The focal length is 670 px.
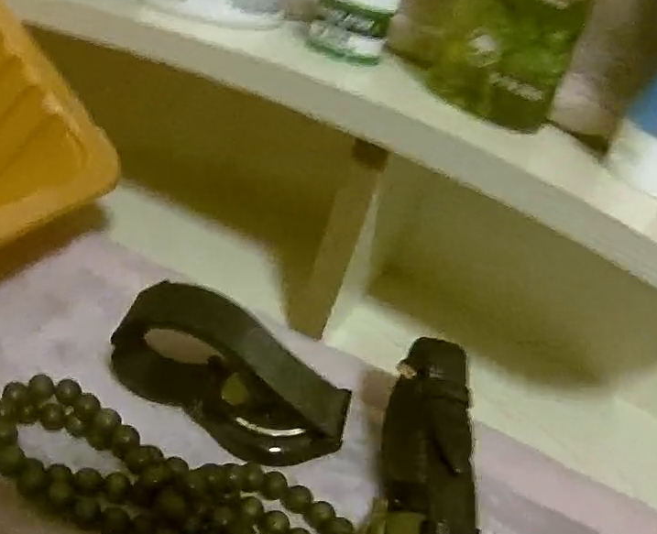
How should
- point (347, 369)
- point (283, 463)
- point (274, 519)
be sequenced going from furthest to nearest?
point (347, 369) → point (283, 463) → point (274, 519)

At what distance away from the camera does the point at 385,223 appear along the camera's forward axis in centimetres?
27.7

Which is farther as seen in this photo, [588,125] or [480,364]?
[480,364]

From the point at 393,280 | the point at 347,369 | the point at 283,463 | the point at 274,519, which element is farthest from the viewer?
the point at 393,280

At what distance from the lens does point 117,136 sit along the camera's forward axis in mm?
365

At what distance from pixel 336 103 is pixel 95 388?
0.404 ft

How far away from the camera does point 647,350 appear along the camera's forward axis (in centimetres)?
30.6

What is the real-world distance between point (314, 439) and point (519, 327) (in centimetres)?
15.5

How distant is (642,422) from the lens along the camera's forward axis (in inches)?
11.95

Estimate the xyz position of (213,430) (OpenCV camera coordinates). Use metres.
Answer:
(-0.036, 0.051, 0.208)

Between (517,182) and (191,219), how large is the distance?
0.563ft

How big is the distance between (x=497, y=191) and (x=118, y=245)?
0.523 ft

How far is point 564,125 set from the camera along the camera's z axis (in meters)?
0.273

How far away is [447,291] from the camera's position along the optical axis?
33.5cm

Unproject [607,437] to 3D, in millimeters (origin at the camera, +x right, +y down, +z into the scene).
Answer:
(128, 72, 284)

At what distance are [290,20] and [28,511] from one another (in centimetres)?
22.6

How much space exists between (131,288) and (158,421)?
0.071 m

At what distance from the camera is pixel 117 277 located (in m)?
0.263

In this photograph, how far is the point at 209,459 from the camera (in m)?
0.199

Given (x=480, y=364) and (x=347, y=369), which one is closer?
(x=347, y=369)

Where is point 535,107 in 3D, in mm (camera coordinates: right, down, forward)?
(77, -60, 241)

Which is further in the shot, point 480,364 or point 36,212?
point 480,364

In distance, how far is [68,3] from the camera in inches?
10.05
